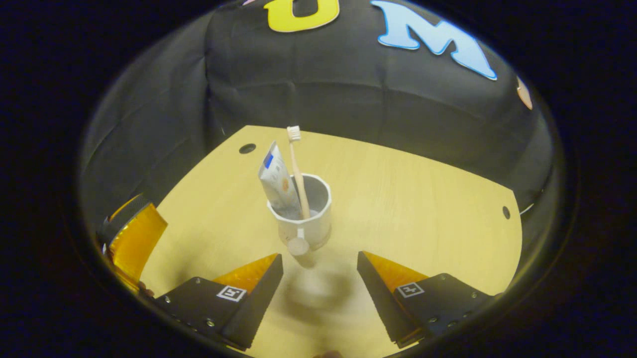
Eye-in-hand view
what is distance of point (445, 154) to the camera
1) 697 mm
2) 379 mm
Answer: 2)
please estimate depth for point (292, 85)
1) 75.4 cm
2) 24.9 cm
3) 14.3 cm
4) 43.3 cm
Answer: 4)
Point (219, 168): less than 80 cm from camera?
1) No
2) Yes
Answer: 2)
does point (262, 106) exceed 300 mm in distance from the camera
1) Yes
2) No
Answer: 1)
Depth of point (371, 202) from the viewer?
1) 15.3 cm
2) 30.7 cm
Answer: 2)
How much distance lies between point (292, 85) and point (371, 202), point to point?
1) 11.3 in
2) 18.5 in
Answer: 2)
